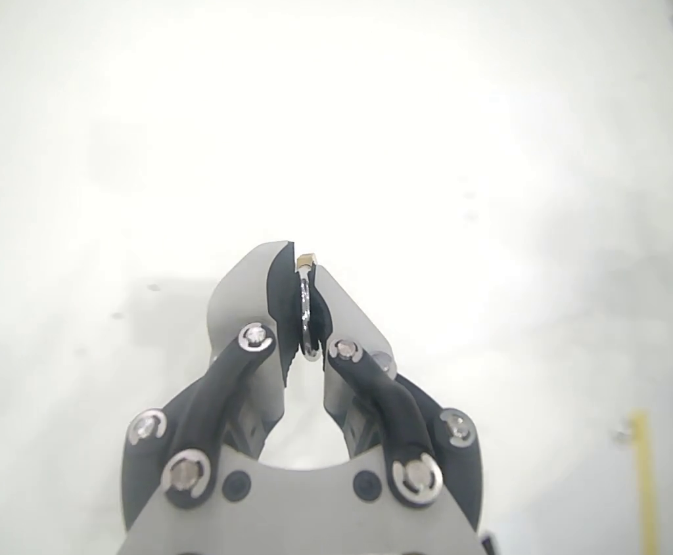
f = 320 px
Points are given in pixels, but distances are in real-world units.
What's the spatial distance between the spot at (630, 324) and the spot at (349, 85)? Answer: The distance separating the spot at (630, 324) and the spot at (349, 85) is roughly 37.0 centimeters.
What's the spatial distance between the spot at (643, 188) and the spot at (645, 407)? Answer: The distance separating the spot at (643, 188) and the spot at (645, 407) is roughly 24.5 centimeters.
What's the spatial distance between the spot at (21, 273) and the spot at (516, 178)? Answer: The distance separating the spot at (21, 273) and the spot at (516, 178) is roughly 34.6 centimeters.
Checking: how far is the spot at (643, 188) from my camera right now? Answer: The spot at (643, 188) has a depth from the camera of 35.7 centimeters.
If I'm looking through this camera, how far away is the spot at (558, 177)? Answer: The range from the camera to the spot at (558, 177) is 29.4 centimeters.
